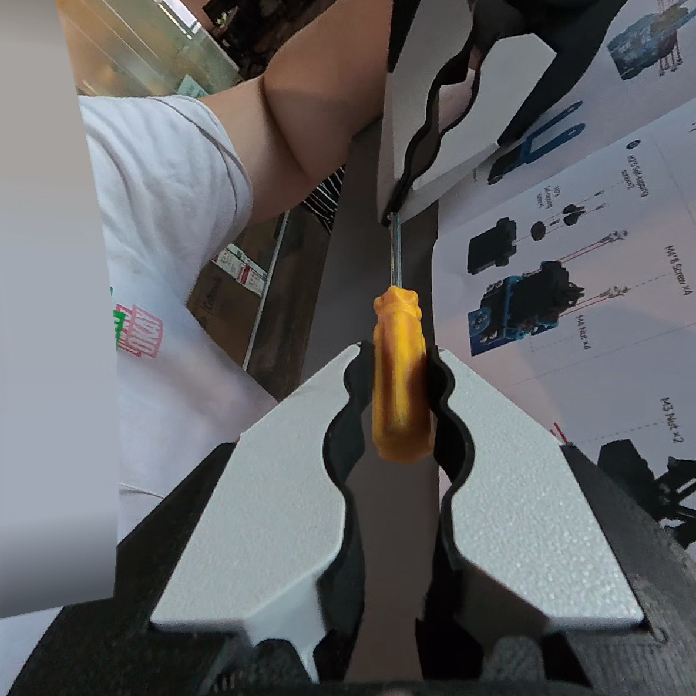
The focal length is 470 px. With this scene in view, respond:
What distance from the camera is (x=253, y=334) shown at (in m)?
2.91

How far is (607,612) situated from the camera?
2.26 inches

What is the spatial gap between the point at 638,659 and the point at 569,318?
0.13 metres

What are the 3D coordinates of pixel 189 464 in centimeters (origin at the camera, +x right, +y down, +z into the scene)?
(-9.6, 7.5, 30.0)

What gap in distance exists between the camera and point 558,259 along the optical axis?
0.18 meters

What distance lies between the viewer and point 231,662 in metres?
0.06

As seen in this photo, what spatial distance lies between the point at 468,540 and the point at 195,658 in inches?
1.61

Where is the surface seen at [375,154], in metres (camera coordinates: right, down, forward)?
(0.022, -0.139, 0.363)

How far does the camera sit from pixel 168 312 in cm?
34.7

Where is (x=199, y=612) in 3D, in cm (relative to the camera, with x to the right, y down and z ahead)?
(-2.0, 3.7, 6.4)

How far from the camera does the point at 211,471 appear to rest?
0.296 feet

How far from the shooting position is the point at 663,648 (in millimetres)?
52

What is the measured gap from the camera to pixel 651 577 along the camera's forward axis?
61 millimetres

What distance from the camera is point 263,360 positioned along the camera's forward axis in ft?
8.86
